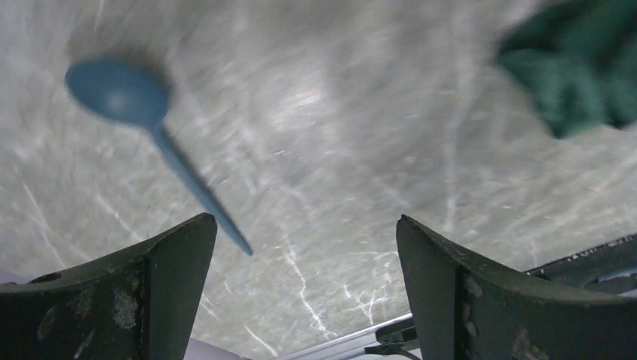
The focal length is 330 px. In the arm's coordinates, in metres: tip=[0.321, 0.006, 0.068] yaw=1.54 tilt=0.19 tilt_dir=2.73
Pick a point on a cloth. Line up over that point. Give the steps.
Cloth: pixel (567, 54)
Where the gripper would land: (301, 144)
Error right in the image ≈ 0.120 m
Error up in the image ≈ 0.062 m
Image right, in the arm's axes = (cos(yaw), sin(yaw)) = (cos(1.54), sin(1.54)) = (0.031, 1.000)
Image up, in the arm's axes = (-sin(yaw), cos(yaw)) = (-1.000, 0.031)
Move = error right · image right + error up · image up = 0.120 · (0.031, 1.000) + 0.062 · (-1.000, 0.031) = (-0.058, 0.122) m
New position = tip + move = (0.321, 0.006) + (-0.058, 0.122) = (0.263, 0.128) m
Distance to move = √((-0.058)² + 0.122²) = 0.135 m
Already lined up (within 0.02 m)? 0.135 ≥ 0.02, so no
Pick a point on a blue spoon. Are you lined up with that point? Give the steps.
Blue spoon: pixel (111, 86)
Where the gripper would land: (301, 144)
Error right in the image ≈ -0.085 m
Error up in the image ≈ 0.047 m
Image right, in the arm's axes = (cos(yaw), sin(yaw)) = (cos(1.54), sin(1.54)) = (0.031, 1.000)
Image up, in the arm's axes = (-sin(yaw), cos(yaw)) = (-1.000, 0.031)
Move = error right · image right + error up · image up = -0.085 · (0.031, 1.000) + 0.047 · (-1.000, 0.031) = (-0.050, -0.084) m
New position = tip + move = (0.321, 0.006) + (-0.050, -0.084) = (0.271, -0.078) m
Distance to move = √((-0.050)² + (-0.084)²) = 0.098 m
Lined up (within 0.02 m)? 0.098 ≥ 0.02, so no
